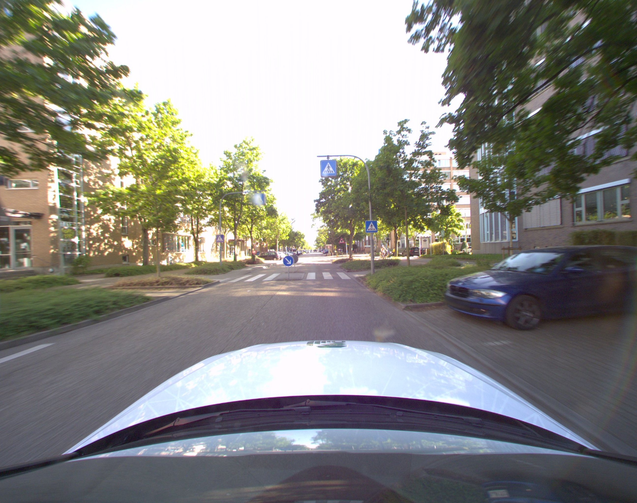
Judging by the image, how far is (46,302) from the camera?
19.6 ft

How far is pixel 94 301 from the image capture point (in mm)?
6290

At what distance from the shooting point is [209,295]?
8968 millimetres

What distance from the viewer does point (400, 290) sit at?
22.7 ft

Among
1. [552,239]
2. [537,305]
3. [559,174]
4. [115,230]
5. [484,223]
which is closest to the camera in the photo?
[537,305]

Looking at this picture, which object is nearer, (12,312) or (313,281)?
(12,312)

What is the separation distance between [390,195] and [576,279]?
393 inches

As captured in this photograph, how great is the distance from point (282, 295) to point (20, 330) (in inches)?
231

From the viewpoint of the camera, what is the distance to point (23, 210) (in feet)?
51.0

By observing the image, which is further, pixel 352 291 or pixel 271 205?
pixel 271 205

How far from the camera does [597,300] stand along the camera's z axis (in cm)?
435

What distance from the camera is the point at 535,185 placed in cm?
1064

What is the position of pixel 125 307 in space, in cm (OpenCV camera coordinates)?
(-577, 166, 698)

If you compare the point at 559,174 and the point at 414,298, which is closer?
the point at 414,298

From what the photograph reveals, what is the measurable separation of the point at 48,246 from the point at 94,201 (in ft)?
13.2

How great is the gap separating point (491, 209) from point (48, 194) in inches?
1059

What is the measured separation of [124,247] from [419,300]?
2563 centimetres

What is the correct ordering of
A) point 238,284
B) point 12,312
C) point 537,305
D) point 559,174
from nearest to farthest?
1. point 537,305
2. point 12,312
3. point 559,174
4. point 238,284

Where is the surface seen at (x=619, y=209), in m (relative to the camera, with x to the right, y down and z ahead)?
(21.28, -2.88, 17.12)

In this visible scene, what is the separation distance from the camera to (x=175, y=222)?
39.1 feet

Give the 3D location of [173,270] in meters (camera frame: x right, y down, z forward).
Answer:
(-12.90, 1.74, 20.51)

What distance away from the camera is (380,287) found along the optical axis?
26.9 feet

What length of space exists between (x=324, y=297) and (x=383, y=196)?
7803 mm
